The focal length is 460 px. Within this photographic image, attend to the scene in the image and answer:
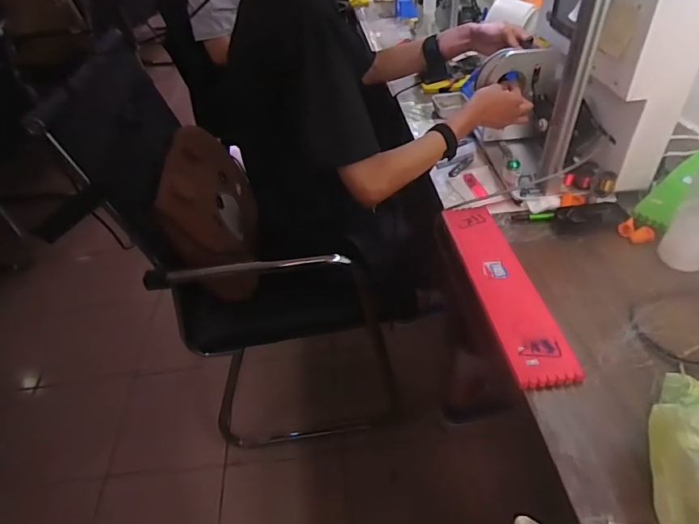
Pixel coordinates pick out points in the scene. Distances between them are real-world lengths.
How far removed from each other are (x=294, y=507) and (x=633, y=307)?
0.94 meters

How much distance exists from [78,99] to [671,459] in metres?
0.84

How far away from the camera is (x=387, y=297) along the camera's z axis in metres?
1.01

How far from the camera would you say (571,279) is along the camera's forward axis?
71.2 centimetres

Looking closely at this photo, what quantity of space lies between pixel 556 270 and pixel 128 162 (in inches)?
27.80

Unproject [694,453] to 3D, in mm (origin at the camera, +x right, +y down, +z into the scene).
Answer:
(295, 163, 419)

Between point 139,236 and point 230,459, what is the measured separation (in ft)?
2.52

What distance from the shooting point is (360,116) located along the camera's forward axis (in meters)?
0.73

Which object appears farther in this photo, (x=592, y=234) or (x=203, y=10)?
(x=203, y=10)

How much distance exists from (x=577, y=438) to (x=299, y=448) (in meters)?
0.89

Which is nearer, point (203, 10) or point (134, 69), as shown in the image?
point (134, 69)

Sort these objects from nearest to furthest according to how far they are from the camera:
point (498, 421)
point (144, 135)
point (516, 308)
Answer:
point (516, 308), point (144, 135), point (498, 421)

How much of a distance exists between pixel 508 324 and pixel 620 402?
0.15 metres

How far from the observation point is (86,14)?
82.95 inches

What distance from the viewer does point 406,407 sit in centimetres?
123.5

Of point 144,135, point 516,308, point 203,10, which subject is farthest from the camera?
point 203,10

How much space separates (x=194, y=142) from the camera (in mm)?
940

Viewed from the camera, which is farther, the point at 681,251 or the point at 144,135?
the point at 144,135

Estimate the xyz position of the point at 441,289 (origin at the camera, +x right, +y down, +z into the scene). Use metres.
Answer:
(0.210, 0.060, 1.086)

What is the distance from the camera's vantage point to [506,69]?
33.62 inches

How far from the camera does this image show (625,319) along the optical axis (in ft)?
2.11

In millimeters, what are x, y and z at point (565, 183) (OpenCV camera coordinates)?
(386, -143, 835)

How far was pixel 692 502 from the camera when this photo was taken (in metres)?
0.43
